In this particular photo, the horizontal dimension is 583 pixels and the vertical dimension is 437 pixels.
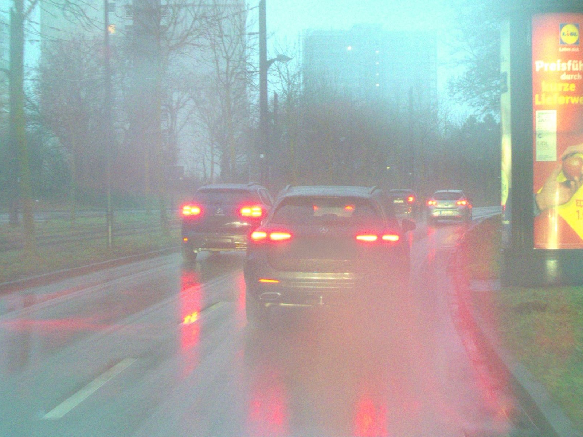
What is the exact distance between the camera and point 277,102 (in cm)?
1332

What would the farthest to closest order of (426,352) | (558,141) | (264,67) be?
(264,67) → (558,141) → (426,352)

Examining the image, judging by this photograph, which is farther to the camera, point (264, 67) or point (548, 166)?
point (264, 67)

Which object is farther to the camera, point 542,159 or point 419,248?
point 542,159

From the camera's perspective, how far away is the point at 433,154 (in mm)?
13091

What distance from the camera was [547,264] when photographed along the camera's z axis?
59.5ft

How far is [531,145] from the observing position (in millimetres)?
18173

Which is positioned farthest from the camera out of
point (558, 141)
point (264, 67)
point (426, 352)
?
point (264, 67)

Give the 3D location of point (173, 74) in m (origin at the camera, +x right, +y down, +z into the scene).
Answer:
(-3.10, -3.77, 32.80)

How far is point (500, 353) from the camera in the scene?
38.1 feet

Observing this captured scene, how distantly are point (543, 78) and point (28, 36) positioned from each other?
9.65 m

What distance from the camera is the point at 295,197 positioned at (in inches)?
520

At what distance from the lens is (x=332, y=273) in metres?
13.2

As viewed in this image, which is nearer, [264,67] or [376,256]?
[376,256]

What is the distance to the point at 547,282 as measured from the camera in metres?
18.0

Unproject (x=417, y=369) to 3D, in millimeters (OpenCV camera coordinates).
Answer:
(1312, 1557, 12950)

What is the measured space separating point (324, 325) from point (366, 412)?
1.01 m

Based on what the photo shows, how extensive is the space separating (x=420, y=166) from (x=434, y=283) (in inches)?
48.5

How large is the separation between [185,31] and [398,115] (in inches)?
779

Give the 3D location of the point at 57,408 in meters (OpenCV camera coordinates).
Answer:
(-1.70, 1.37, 9.08)

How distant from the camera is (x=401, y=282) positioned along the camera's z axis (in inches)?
515

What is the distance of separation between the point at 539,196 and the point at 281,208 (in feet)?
20.0

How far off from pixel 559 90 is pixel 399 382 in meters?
6.64
